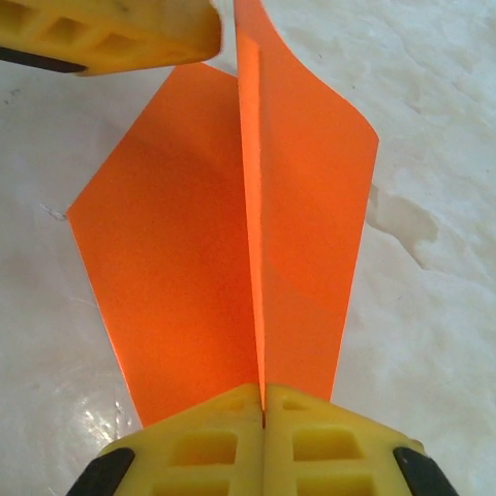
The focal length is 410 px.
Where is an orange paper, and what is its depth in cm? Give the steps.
Position in the image: (218, 226)
Edges: (84, 190), (359, 242)
Size in the image = sqrt((359 - 84)^2 + (242 - 190)^2) = 280 px
Actual size: about 10.2 cm
Depth = focal length * actual size / size in the image = 410 * 10.2 / 280 = 14.9 cm
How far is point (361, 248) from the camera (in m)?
0.157
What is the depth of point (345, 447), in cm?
7.1
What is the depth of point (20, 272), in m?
0.120
